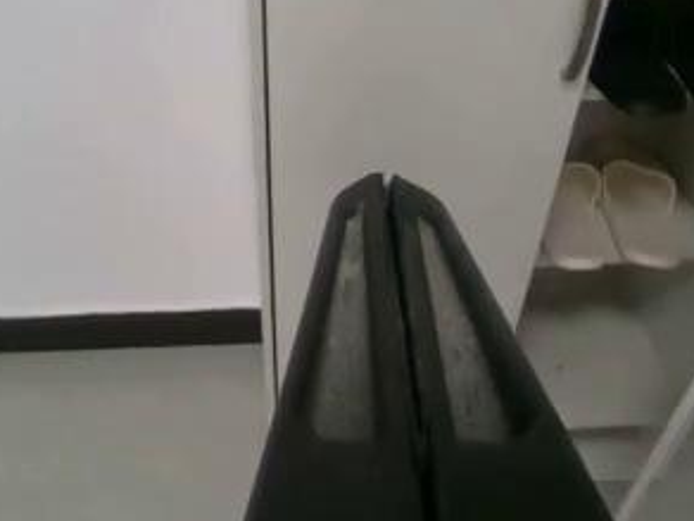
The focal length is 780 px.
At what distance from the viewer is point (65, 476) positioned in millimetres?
951

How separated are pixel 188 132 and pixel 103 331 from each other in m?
0.351

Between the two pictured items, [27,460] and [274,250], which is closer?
[274,250]

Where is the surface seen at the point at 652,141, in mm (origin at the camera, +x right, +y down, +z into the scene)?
(357, -140, 918)

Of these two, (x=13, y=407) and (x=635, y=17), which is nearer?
(x=635, y=17)

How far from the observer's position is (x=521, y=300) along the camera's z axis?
2.329 ft

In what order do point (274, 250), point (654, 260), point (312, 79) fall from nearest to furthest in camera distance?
1. point (312, 79)
2. point (274, 250)
3. point (654, 260)

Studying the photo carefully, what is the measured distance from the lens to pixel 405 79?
53.0 centimetres

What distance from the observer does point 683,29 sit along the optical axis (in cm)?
69.8

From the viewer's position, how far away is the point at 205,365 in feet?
3.502

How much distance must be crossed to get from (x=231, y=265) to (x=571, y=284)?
444 mm

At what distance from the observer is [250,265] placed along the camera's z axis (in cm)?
100.3

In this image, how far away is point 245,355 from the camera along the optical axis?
108.6 centimetres

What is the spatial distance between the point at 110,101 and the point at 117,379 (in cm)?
40.7

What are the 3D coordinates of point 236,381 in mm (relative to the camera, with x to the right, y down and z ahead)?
(-151, 164, 1055)

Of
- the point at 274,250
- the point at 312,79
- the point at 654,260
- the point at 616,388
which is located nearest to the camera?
the point at 312,79

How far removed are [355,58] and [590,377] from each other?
57.8 cm

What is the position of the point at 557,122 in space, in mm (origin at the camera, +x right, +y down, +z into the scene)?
(155, -102, 577)

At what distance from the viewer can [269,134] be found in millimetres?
532

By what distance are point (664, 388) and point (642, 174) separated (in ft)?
0.867

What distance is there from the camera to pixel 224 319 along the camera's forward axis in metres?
1.061

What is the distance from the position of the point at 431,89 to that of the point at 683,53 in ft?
0.934

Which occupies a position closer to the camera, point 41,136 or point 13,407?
point 41,136
